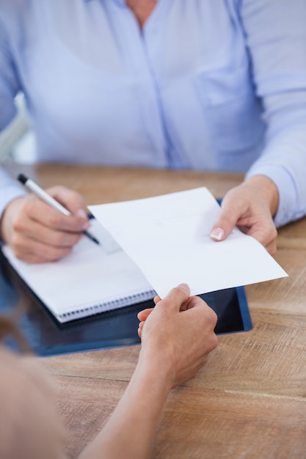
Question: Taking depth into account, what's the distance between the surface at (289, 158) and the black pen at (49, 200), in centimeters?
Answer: Straight line: 29.7 cm.

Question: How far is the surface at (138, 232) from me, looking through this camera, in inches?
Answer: It's roughly 39.3 in from the lens.

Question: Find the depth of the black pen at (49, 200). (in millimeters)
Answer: The black pen at (49, 200) sits about 1111 mm away.

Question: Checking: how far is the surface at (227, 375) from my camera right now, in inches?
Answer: I'd estimate 34.4 in.

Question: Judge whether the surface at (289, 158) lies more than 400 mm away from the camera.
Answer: Yes.

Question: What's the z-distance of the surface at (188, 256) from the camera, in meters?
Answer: Approximately 0.948 m.

